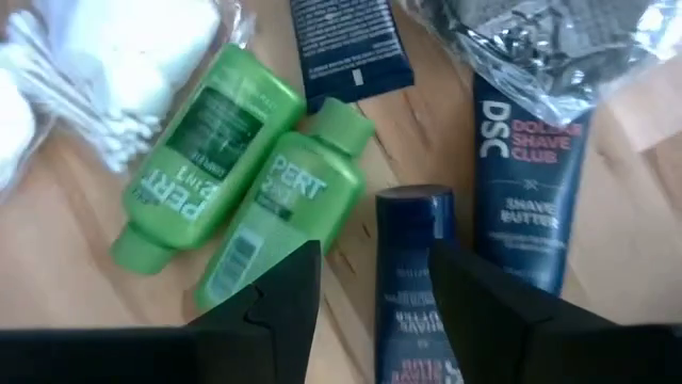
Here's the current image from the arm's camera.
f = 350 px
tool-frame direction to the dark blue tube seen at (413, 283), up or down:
down
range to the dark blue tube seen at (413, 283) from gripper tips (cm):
2.9
